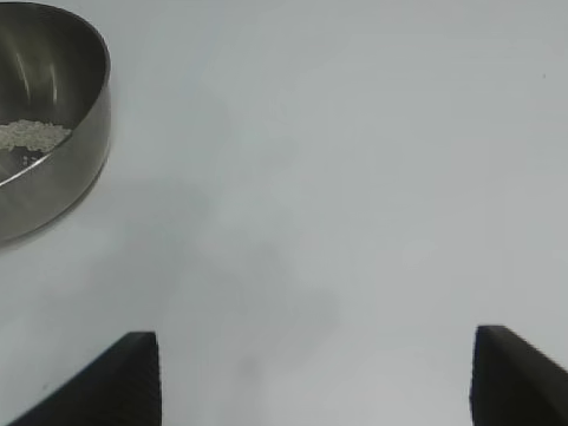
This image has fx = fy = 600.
Please tell me the depth of the surface at (354,195) as seen from the camera. Roughly is fine. Answer: Approx. 428 mm.
Please report the distance between the lens and the surface at (430,273). Roughly is fine. Answer: Approx. 380 mm.
How much distance lies between the surface at (354,195) and the surface at (147,26), point to point? Roughly is fine. Answer: Approx. 291 mm.
How far off is the surface at (285,60) from the surface at (19,11)? Roughly is fine. Answer: Approx. 215 mm.
